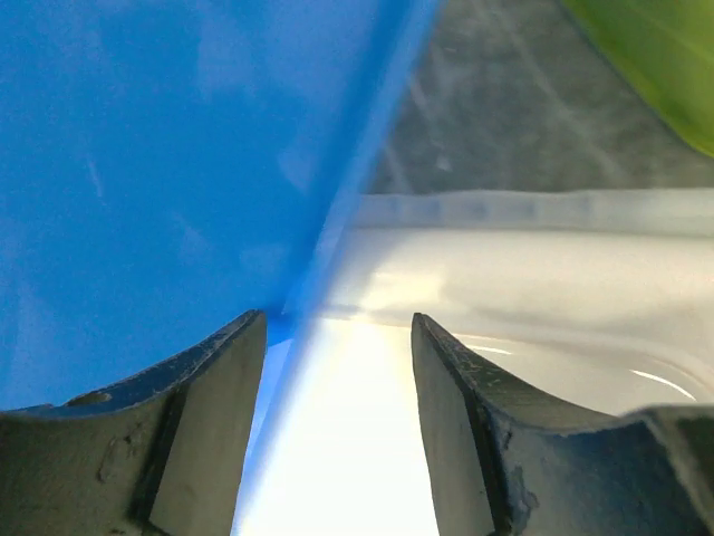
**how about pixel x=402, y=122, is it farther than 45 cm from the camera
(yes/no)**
No.

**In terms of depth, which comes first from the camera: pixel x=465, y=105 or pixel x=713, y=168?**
Pixel x=713, y=168.

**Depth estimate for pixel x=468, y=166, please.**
29.6 cm.

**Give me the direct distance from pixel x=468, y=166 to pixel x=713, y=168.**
13.4 cm.

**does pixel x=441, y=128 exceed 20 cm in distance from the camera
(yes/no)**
Yes.

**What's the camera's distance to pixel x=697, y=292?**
24.4 cm.

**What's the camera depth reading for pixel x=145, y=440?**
6.7 cm.

